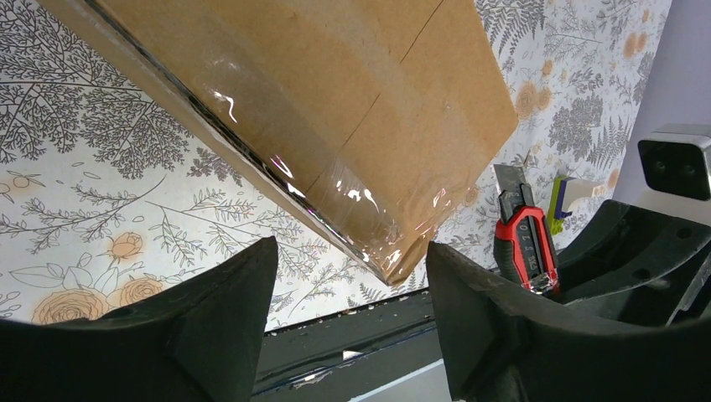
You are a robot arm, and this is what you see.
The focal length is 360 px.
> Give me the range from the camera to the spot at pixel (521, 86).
That's 17.5 inches.
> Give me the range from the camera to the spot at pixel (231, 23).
That's 4.0 inches.
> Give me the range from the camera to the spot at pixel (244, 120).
That's 4.4 inches.
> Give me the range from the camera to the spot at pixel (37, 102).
That's 7.9 inches.
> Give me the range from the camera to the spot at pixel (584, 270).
That's 9.4 inches.
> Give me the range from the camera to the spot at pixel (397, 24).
That's 5.2 inches.
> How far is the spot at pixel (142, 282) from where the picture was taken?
It's roughly 10.2 inches from the lens.
